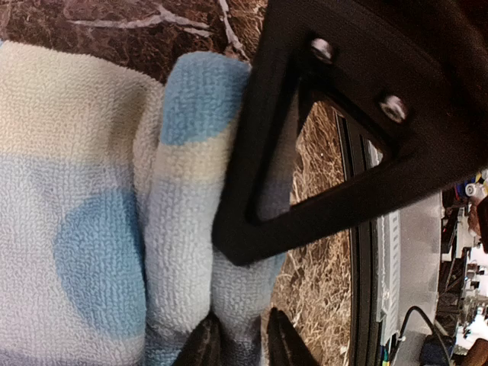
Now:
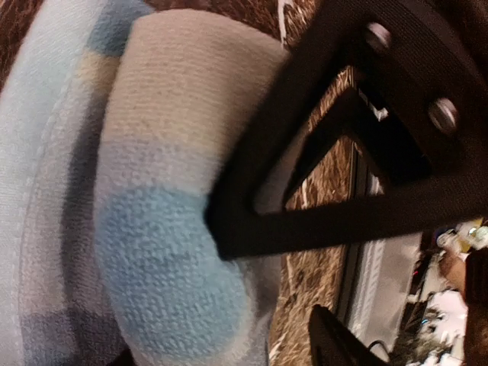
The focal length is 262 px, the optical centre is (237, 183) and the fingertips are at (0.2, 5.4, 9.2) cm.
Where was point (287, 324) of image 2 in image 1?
[300, 302]
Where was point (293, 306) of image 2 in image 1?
[302, 281]
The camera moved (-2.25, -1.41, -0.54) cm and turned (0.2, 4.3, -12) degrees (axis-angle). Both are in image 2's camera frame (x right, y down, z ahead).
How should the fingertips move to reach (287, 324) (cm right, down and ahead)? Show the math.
In image 1: (300, 302)
Lens distortion: too large to triangulate
Depth by eye ≈ 16.0 cm
Right of the camera ≈ 3.4 cm
Down from the camera ≈ 9.6 cm
Offset = (right, down, depth) - fingertips = (3.4, 9.6, 16.0) - (0.2, 5.4, 9.2) = (3.2, 4.2, 6.8) cm
Between the fingers? no
